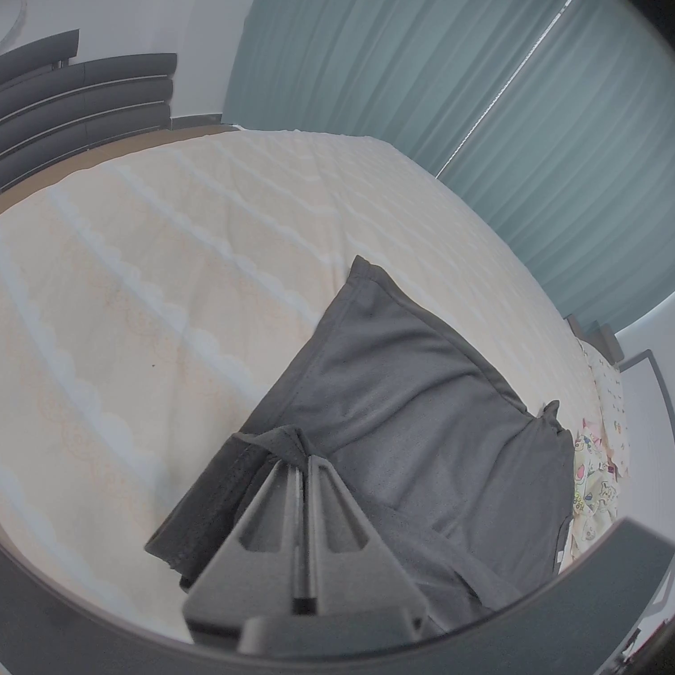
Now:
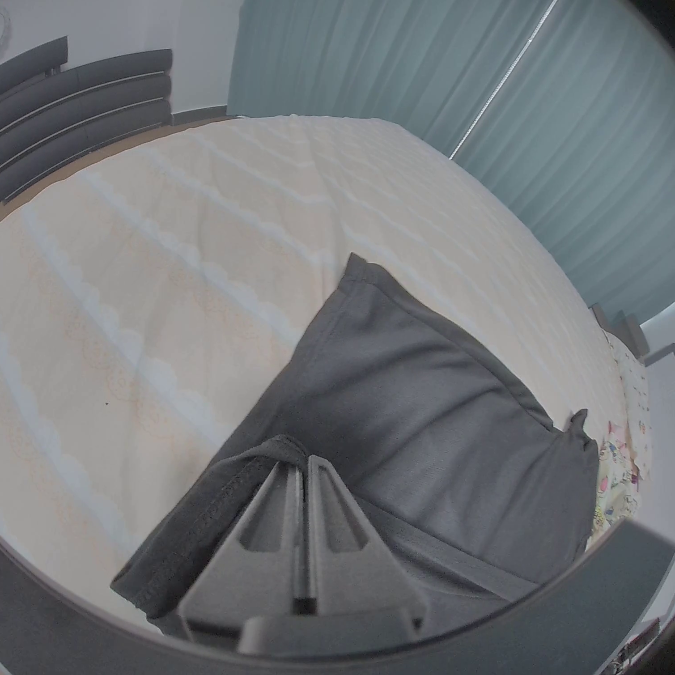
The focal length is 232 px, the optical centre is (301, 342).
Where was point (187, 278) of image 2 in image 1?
[222, 266]
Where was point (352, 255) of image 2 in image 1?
[357, 257]
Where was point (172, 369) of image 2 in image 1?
[215, 338]
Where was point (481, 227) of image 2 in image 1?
[462, 242]
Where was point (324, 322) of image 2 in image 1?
[339, 307]
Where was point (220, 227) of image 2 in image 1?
[246, 226]
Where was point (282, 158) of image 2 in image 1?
[292, 171]
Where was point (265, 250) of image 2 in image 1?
[285, 249]
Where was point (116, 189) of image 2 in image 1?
[146, 183]
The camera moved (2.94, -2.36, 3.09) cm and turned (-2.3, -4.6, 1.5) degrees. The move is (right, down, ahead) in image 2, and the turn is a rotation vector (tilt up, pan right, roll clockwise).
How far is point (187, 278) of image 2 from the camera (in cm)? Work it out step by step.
Match in image 1: (222, 266)
Lens distortion: too large to triangulate
Depth by eye ≈ 15.4 cm
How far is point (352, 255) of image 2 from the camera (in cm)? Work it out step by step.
Match in image 1: (357, 257)
Lens distortion: small
Without the rotation = (357, 257) rotated by (2.3, 4.6, -1.5) degrees = (376, 242)
Disparity in x = 376 - 352 = 24 px
Pixels from centre = 376 - 301 = 75 px
Depth = (focal length * move right - pixels from centre * move ahead) / disparity = (232 * 2.94 - 75 * 3.09) / 24 = (682.08 - 231.75) / 24 = 450.33 / 24 = 18.8 cm
